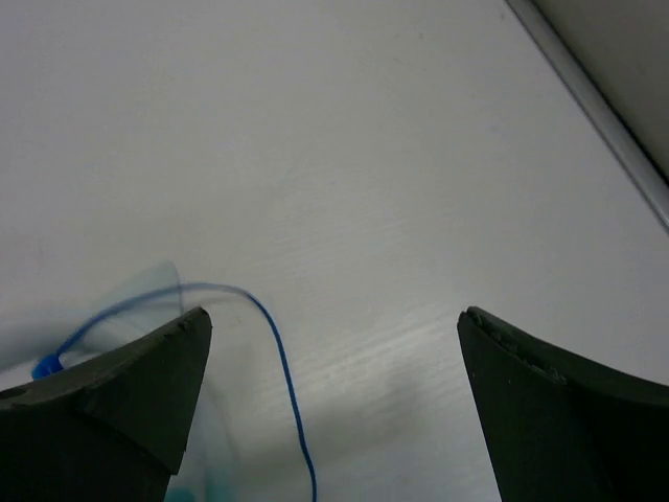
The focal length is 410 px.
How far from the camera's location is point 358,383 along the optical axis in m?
0.194

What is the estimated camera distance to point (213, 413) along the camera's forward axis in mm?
187

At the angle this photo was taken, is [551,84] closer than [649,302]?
No

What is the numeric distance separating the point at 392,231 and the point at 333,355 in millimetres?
73

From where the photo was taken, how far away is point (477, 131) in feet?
0.831

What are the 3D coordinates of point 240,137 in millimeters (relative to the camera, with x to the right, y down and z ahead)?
(-59, -70, 246)

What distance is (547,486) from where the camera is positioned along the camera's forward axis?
0.288 feet

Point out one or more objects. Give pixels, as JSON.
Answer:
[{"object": "blue cable", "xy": [280, 347]}]

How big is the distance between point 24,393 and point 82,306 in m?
0.148

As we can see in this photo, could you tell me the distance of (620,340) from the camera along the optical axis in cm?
20.6

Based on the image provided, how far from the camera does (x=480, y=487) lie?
179 millimetres

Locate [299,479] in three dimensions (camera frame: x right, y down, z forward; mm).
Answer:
(-18, 99, 178)

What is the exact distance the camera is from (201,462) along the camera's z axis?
180 mm

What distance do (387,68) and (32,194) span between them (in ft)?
0.741

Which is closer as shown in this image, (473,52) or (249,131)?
(249,131)

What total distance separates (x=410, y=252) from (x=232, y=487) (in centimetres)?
13.9

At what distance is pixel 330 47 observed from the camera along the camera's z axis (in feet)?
0.905

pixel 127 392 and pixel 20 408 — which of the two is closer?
pixel 20 408
